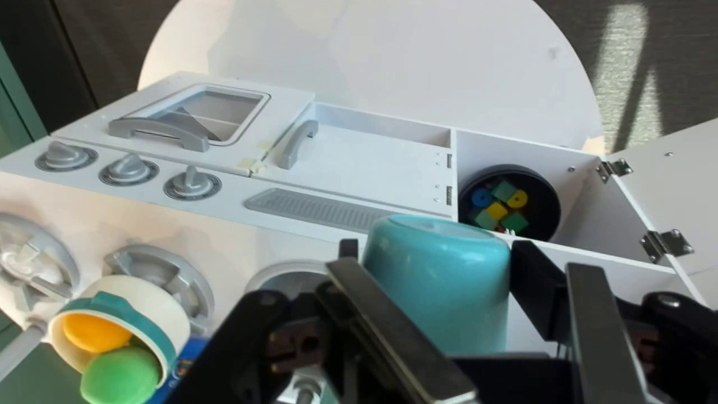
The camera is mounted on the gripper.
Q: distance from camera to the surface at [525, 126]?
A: 0.748m
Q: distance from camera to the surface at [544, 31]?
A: 0.669m
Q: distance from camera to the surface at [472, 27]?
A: 0.681m
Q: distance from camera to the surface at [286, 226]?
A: 0.396m
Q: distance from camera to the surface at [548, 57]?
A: 0.686m
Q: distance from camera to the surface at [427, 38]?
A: 0.700m
